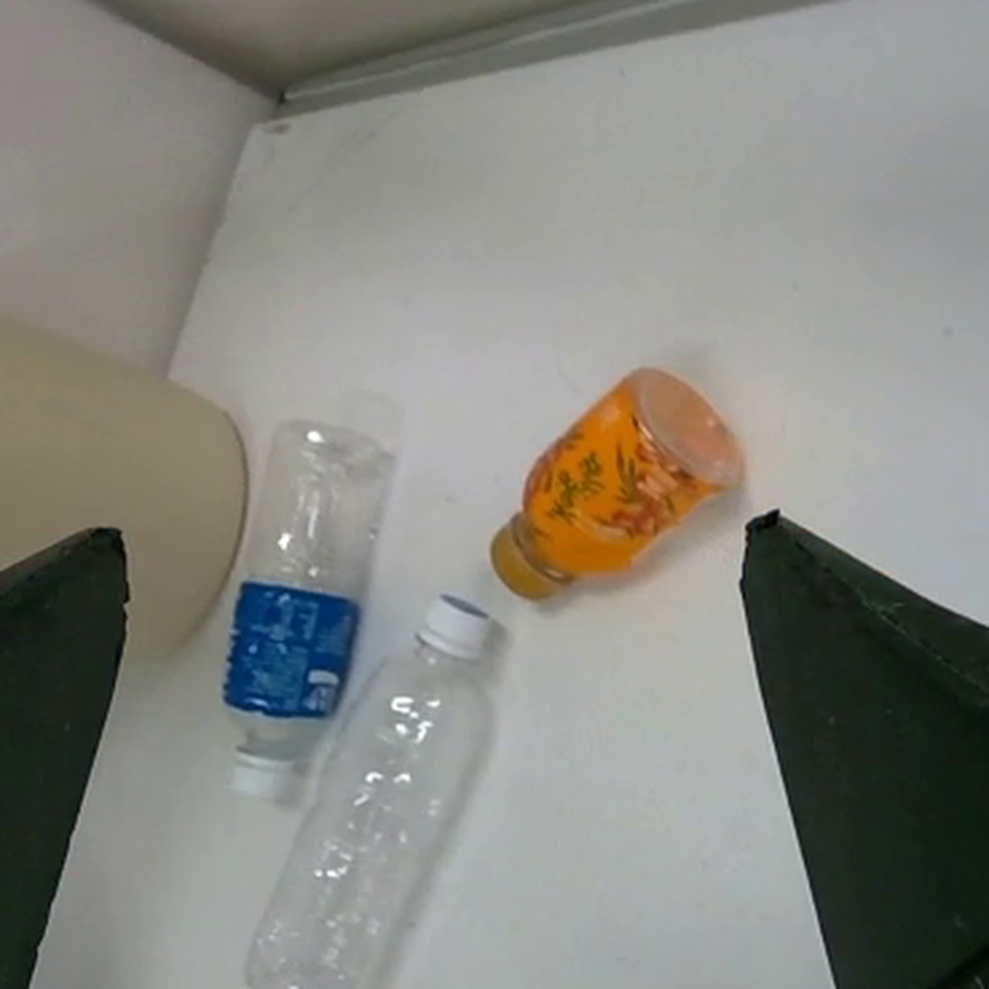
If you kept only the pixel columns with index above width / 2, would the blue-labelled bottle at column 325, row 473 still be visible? no
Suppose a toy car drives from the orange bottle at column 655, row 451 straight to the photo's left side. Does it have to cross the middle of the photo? yes
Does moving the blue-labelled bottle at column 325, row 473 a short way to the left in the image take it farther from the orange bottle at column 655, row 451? yes
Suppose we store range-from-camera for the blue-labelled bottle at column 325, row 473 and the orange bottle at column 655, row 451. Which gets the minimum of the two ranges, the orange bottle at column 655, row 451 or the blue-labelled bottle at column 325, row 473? the orange bottle
